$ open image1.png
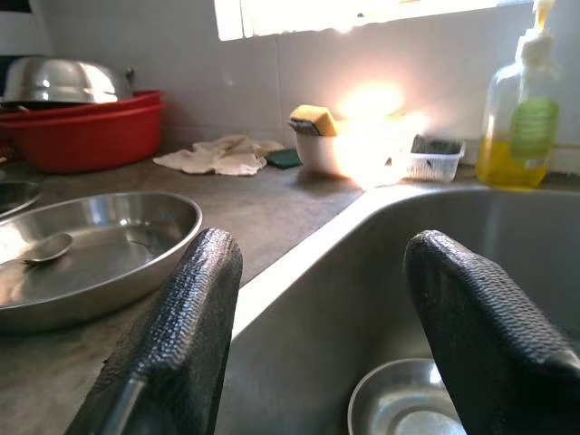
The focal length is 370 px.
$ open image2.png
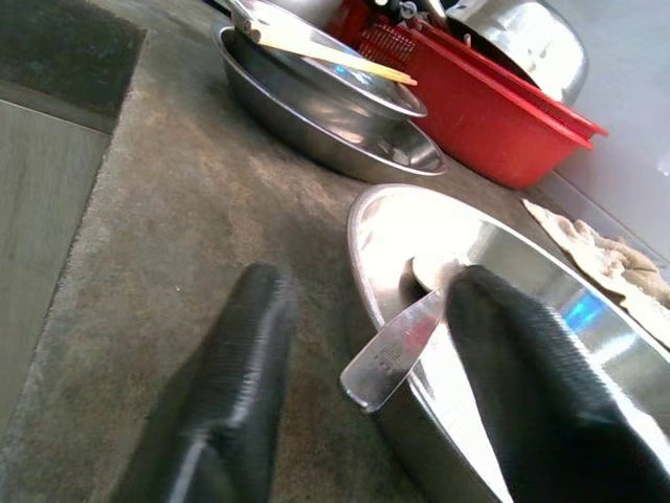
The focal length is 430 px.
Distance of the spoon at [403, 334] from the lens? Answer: Maybe 4.1 inches.
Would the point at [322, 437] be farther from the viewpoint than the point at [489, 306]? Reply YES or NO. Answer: YES.
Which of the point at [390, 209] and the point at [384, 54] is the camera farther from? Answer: The point at [384, 54] is the more distant one.
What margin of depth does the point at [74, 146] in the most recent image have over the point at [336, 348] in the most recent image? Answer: The point at [74, 146] in the most recent image is farther by 7.8 inches.
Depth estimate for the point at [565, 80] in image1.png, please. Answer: Looks like 15.7 inches.
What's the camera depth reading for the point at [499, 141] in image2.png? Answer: The camera is 18.2 inches from the point at [499, 141] in image2.png.
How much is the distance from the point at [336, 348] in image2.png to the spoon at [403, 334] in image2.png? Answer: That's roughly 1.8 inches.
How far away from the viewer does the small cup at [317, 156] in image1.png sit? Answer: The depth is 18.6 inches.
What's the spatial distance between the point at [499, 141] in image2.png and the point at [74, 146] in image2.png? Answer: Straight line: 16.2 inches.
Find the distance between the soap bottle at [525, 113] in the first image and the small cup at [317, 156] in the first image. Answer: They're about 9.0 inches apart.
